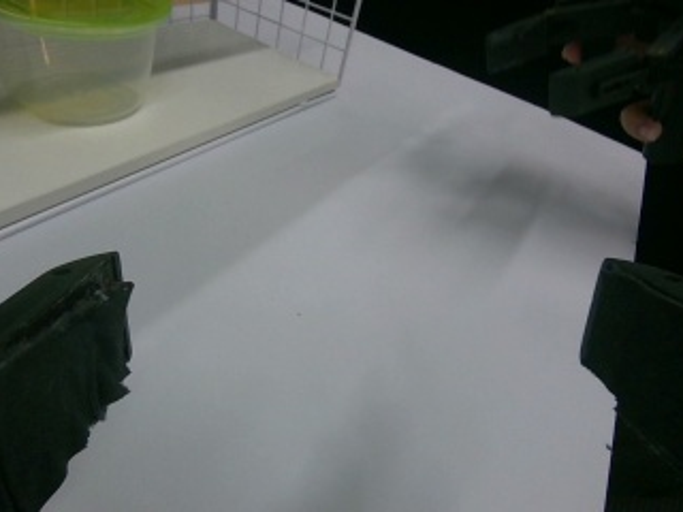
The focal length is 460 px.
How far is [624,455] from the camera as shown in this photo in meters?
0.08

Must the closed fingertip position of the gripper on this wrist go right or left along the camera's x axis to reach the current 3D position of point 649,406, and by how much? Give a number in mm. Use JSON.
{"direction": "right", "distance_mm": 48}

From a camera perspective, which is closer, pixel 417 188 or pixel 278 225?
pixel 278 225

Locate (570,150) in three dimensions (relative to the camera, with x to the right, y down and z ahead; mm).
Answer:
(219, -102, 458)

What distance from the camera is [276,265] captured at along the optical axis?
0.777 ft

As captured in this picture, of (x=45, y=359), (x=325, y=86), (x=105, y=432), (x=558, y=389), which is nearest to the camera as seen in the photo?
(x=45, y=359)

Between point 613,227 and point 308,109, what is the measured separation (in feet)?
0.83

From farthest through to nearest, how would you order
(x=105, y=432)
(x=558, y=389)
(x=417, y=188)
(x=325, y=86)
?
(x=325, y=86), (x=417, y=188), (x=558, y=389), (x=105, y=432)

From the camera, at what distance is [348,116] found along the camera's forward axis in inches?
15.46

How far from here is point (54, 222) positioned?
0.717 feet

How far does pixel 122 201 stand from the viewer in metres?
0.24

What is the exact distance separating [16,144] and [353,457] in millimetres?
230

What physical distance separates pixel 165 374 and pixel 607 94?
247 mm

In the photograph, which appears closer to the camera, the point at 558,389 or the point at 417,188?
the point at 558,389

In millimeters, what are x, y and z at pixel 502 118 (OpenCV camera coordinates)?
(162, -139, 479)

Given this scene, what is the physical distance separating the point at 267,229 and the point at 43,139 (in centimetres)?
13.2

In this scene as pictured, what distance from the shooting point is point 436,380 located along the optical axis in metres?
0.21

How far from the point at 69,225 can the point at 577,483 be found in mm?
253

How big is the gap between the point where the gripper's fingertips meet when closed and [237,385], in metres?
0.09

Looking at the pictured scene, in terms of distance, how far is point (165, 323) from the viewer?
0.632 feet

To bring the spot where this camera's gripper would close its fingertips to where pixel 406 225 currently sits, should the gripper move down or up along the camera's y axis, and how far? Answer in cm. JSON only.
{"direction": "up", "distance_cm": 2.7}

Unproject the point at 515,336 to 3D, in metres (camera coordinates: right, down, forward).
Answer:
(0.088, 0.041, 0.243)

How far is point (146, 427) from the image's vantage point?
0.16 m

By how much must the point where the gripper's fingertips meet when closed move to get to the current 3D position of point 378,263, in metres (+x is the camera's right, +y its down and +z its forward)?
(0.018, -0.003, 0.145)

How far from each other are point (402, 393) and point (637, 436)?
12.3 centimetres

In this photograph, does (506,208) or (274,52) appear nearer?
(506,208)

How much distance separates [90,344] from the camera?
0.07m
